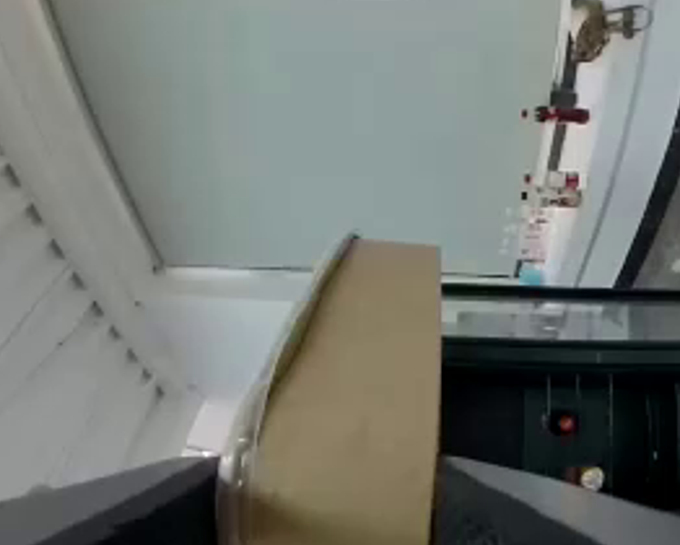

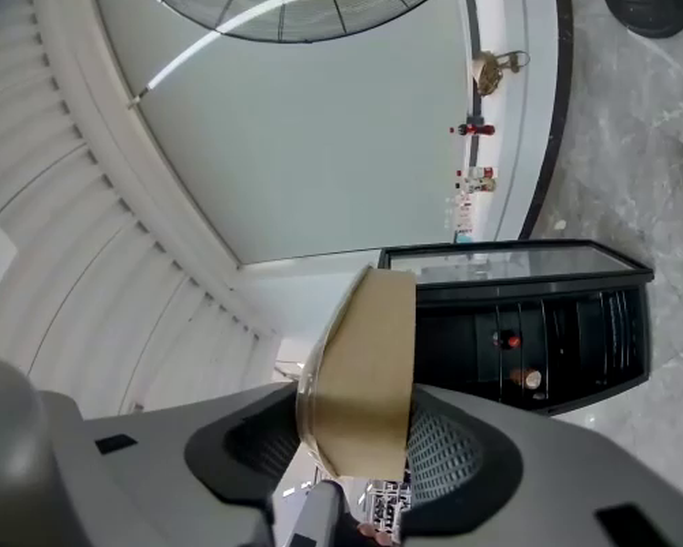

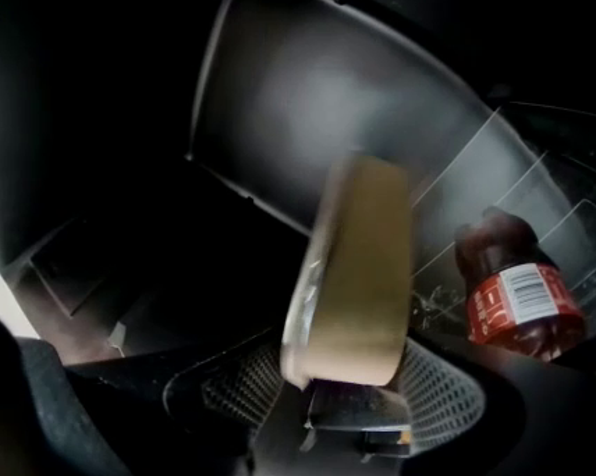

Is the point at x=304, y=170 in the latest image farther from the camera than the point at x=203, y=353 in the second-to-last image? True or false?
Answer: False.
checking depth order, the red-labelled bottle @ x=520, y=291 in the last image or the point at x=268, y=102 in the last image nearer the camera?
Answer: The red-labelled bottle @ x=520, y=291 in the last image.
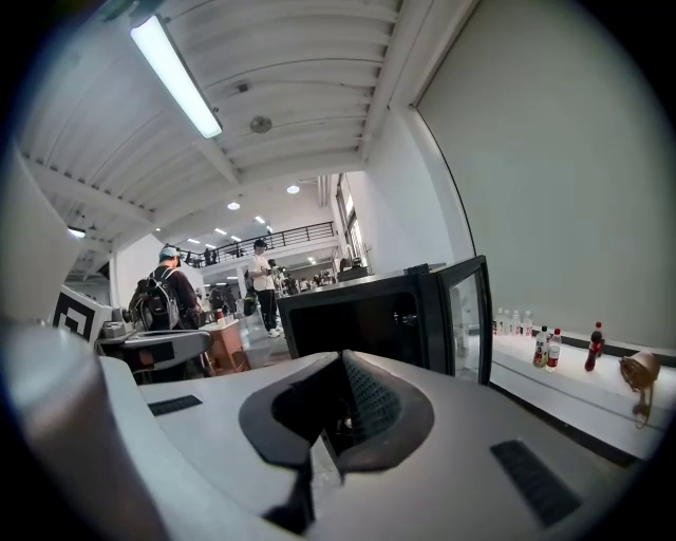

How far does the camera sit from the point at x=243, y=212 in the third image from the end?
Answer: 174 centimeters.
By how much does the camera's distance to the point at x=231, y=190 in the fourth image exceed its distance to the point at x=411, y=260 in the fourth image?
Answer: 31 centimeters.
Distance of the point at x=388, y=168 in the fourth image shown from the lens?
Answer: 180 centimeters.
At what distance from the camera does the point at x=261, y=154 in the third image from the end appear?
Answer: 134 centimeters.
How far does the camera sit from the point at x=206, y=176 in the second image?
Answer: 150 centimeters.
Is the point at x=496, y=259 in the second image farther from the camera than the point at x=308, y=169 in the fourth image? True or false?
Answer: False.
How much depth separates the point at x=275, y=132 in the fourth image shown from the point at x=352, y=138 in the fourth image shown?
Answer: 45 centimeters.
